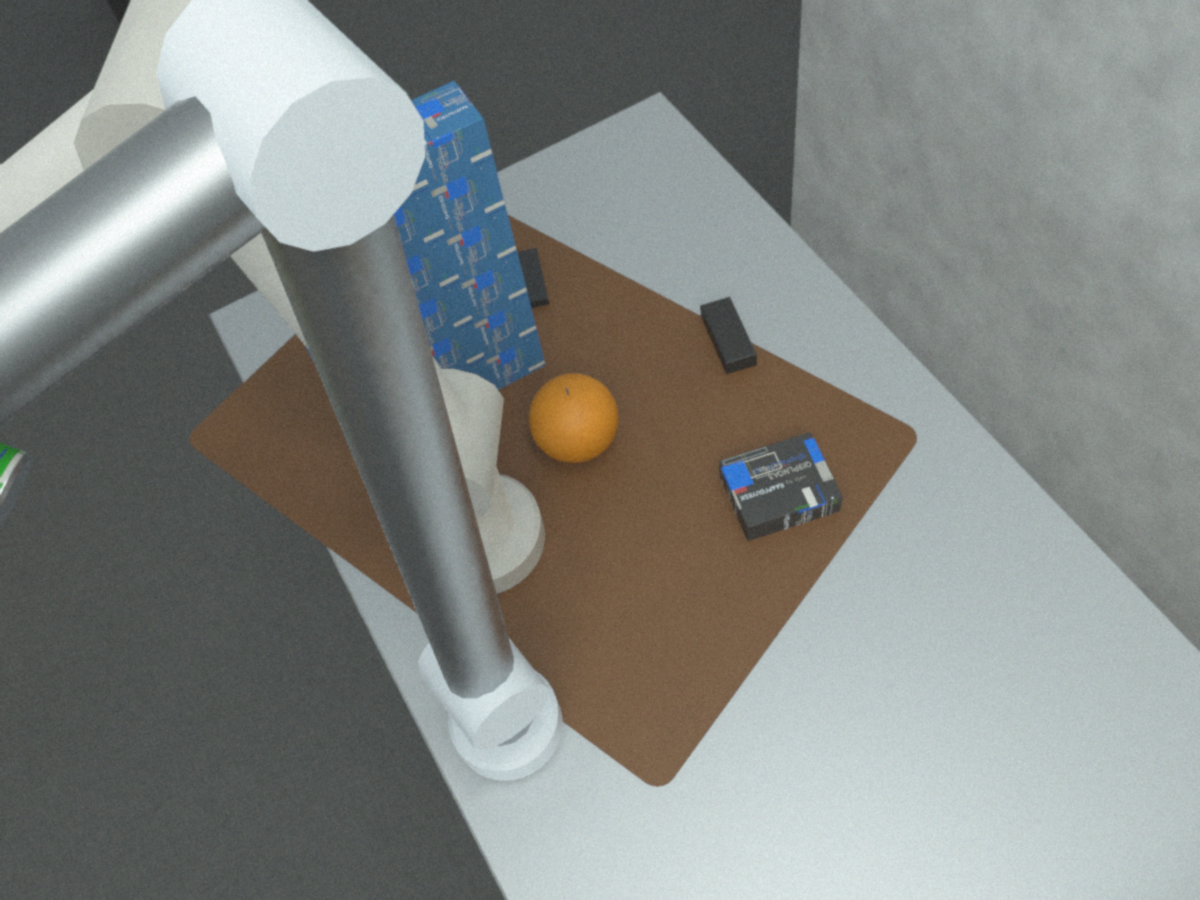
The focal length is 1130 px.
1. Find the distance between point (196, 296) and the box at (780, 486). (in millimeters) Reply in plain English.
A string stretched from point (196, 296) to the box at (780, 486) would measure 1808mm.
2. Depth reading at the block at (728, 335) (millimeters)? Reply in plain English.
In this image, the depth of the block at (728, 335) is roughly 1097mm.
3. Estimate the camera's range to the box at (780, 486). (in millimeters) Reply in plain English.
In camera coordinates, the box at (780, 486) has a depth of 995mm.
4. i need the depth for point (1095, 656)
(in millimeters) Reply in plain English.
From the lens, point (1095, 656) is about 915mm away.
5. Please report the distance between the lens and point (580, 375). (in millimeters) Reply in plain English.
The range from the camera to point (580, 375) is 1034mm.
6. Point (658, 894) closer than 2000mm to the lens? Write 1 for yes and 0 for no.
1
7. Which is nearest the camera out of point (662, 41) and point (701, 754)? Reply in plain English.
In this photo, of point (662, 41) and point (701, 754), the one closer to the camera is point (701, 754).
